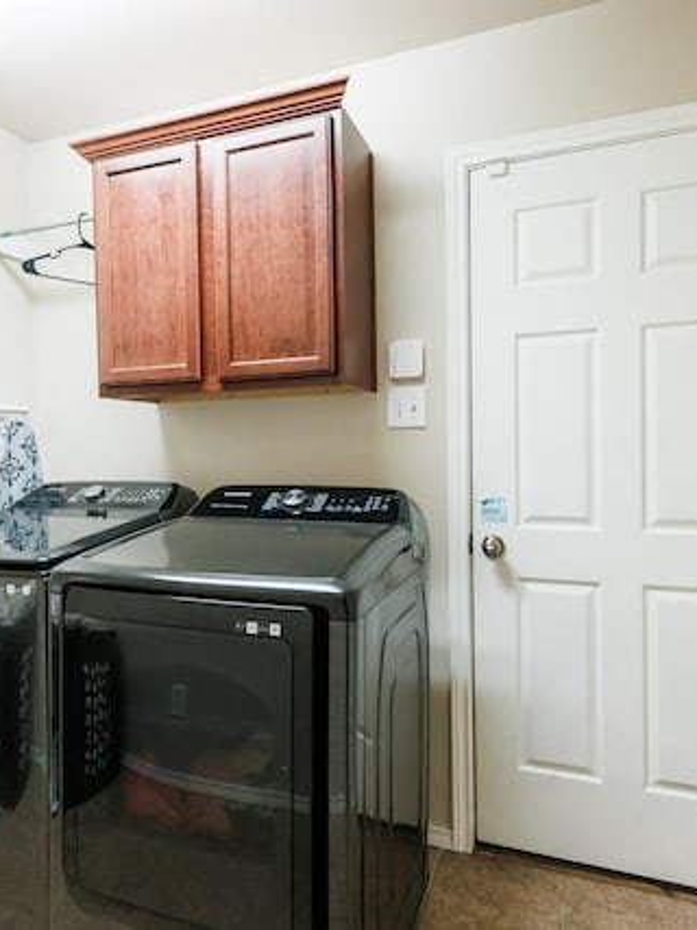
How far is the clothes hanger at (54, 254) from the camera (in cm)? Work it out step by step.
Opposite edges: (21, 270), (88, 212)
Physical size ~ 33.5 cm
Apparent size = sqrt((88 - 21)**2 + (270 - 212)**2) = 89 px
Focal length ~ 600 px
Distance = focal length * physical size / apparent size = 600 * 33.5 / 89 = 225.8 cm
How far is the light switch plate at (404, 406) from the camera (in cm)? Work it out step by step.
Opposite edges: (407, 384), (407, 429)
Physical size ~ 14.2 cm
Apparent size = 429 - 384 = 45 px
Distance = focal length * physical size / apparent size = 600 * 14.2 / 45 = 189.3 cm
